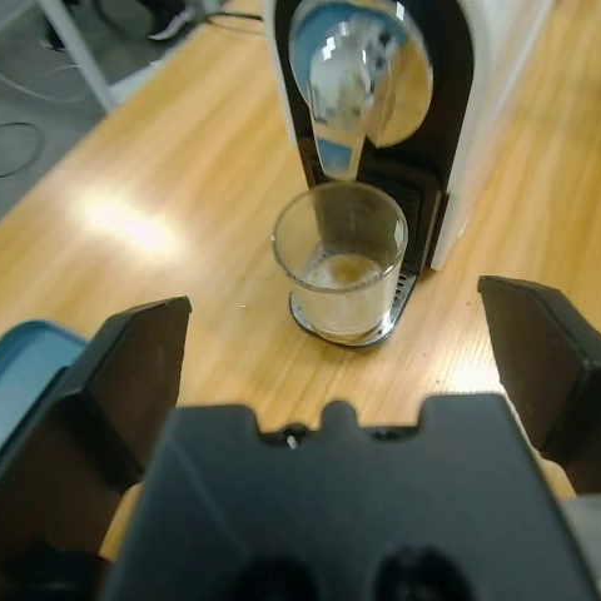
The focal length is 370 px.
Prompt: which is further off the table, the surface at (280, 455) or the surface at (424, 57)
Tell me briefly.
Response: The surface at (280, 455) is higher.

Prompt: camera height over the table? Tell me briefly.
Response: The camera is at 26.6 cm.

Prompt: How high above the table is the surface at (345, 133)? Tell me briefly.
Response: It's 15.8 cm up.

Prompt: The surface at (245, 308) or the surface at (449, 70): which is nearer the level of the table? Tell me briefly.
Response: The surface at (245, 308) is lower.

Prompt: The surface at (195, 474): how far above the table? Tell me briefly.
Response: Its height is 21.4 cm.

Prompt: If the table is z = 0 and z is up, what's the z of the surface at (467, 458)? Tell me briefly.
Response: It's 21.2 cm up.

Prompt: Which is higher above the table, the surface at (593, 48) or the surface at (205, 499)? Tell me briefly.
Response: It's the surface at (205, 499).

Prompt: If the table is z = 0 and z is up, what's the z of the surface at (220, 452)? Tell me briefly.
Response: Its height is 21.3 cm.

